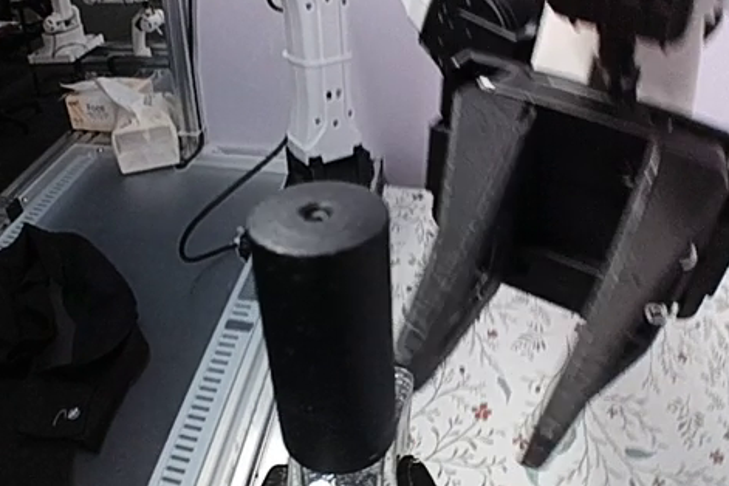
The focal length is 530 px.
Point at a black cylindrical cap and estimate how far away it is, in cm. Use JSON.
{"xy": [319, 236], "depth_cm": 4.7}
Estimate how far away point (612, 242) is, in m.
0.143
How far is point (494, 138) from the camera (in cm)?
12.7
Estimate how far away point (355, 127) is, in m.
0.508
